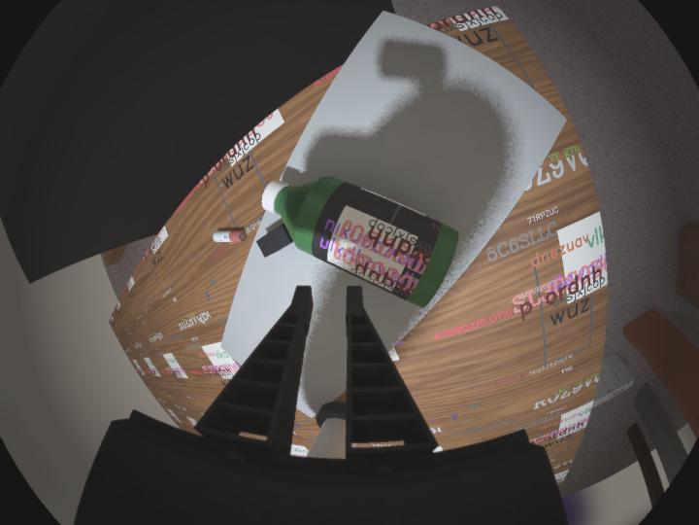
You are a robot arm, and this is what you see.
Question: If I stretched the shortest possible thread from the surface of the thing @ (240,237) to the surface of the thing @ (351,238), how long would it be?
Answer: 0.073 m

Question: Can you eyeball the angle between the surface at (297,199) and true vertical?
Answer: 49°

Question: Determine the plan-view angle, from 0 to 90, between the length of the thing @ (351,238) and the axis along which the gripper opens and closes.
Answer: 20°

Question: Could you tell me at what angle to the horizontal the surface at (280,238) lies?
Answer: 0°

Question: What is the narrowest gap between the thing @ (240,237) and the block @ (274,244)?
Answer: 0.036 m

